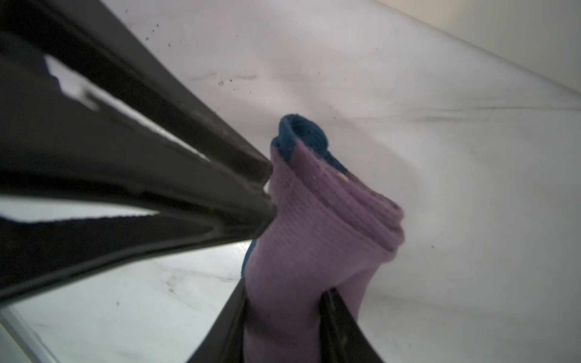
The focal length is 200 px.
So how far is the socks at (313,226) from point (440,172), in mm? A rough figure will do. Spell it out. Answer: eighty-four millimetres
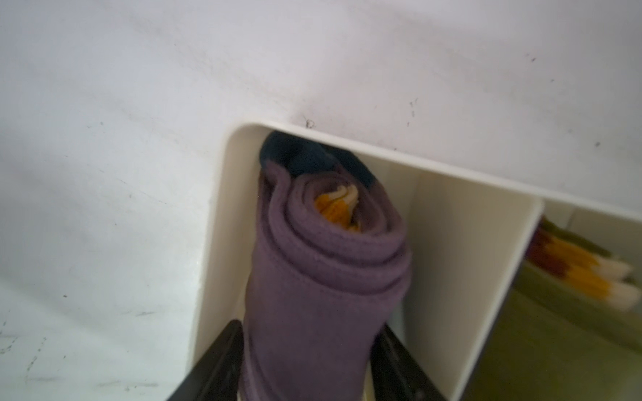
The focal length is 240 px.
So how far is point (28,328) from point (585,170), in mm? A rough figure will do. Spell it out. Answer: three hundred thirty-four millimetres
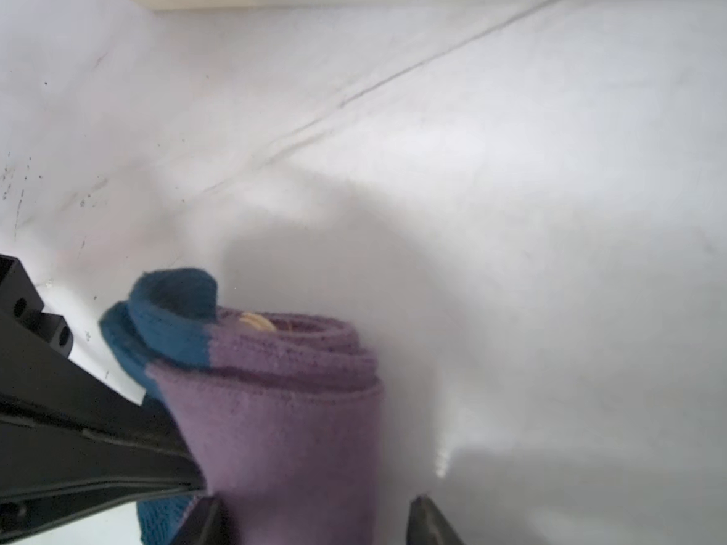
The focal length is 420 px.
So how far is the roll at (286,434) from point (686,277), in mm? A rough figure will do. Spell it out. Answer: seventy-nine millimetres
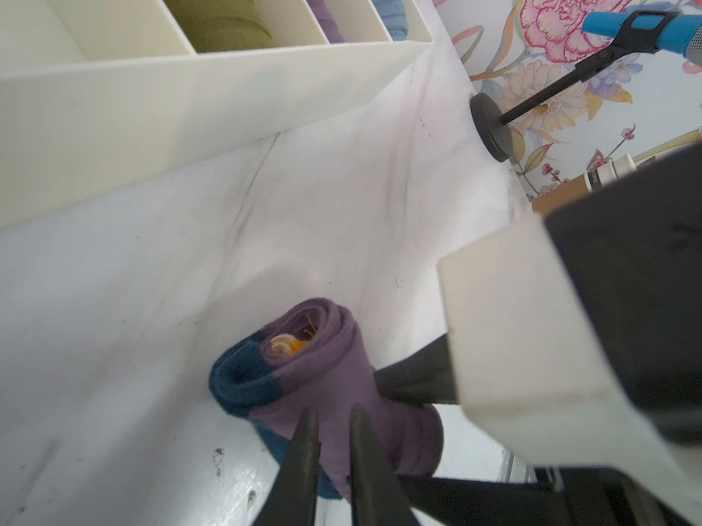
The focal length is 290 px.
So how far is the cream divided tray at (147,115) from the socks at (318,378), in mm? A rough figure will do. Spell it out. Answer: one hundred one millimetres
